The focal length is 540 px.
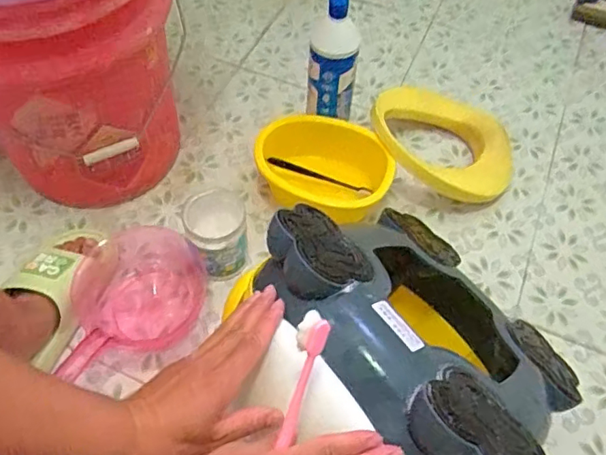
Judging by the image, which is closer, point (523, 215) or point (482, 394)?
point (482, 394)

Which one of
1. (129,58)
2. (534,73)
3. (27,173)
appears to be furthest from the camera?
(534,73)

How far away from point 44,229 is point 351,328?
23.08 inches

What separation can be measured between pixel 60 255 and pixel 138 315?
135mm

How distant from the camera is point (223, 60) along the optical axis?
104.9 centimetres

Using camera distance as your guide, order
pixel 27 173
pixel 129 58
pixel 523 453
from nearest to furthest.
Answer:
pixel 523 453 < pixel 129 58 < pixel 27 173

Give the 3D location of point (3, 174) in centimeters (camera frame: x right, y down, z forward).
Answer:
(-48.5, -8.6, 87.8)

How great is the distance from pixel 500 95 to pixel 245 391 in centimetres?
83.8

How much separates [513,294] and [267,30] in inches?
26.72

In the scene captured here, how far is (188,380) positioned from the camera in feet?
1.29

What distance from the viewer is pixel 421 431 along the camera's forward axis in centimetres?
38.7

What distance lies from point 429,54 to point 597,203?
0.42 meters

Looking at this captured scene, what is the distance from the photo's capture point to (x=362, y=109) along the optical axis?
986 millimetres

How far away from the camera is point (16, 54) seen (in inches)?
23.20

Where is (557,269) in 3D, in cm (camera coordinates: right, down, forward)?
(39.4, 6.5, 83.9)

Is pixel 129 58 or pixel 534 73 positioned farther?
pixel 534 73

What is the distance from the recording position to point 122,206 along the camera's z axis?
868 mm

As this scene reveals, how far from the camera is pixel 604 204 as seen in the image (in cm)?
91.2

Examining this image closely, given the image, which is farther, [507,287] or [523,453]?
[507,287]

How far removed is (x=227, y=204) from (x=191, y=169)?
177 mm

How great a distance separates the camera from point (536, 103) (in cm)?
102.2

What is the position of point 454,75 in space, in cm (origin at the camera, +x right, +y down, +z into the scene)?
(29.5, -29.6, 105.6)

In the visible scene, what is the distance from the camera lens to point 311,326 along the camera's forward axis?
353 mm
